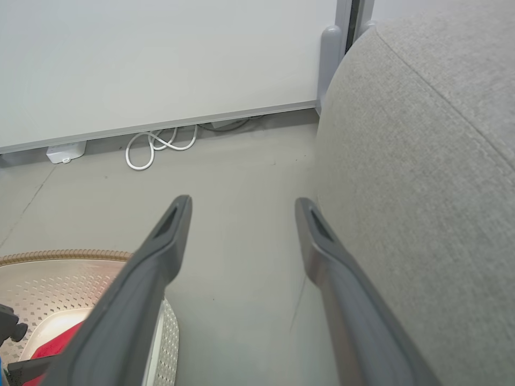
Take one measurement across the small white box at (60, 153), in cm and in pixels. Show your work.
Physical size ~ 9.9 cm
Opposite edges: (47, 156), (84, 150)
Size in the image = sqrt((84 - 47)**2 + (156 - 150)**2) = 37 px
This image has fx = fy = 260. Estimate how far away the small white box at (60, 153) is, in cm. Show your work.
Depth = focal length * physical size / size in the image = 260 * 9.9 / 37 = 69.6 cm
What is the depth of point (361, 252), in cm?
22.1
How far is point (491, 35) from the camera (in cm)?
16.8
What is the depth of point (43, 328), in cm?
40.4
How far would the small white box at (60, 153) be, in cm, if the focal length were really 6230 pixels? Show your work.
Depth = focal length * physical size / size in the image = 6230 * 9.9 / 37 = 1666.9 cm
